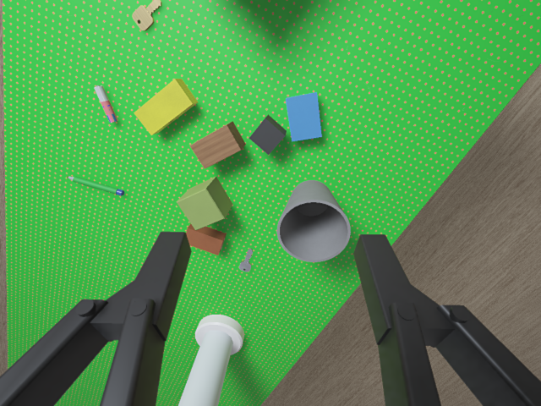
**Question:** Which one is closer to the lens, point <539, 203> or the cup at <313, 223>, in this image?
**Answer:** The cup at <313, 223>.

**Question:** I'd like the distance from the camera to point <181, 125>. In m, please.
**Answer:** Approximately 0.358 meters.

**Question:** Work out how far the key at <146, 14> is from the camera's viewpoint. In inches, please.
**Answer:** Approximately 12.0 inches.

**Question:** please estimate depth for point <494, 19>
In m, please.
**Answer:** Approximately 0.276 meters.

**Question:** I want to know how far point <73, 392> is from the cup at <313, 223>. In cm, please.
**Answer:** Approximately 76.4 centimeters.

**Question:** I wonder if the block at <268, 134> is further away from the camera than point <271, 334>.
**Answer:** Nope.

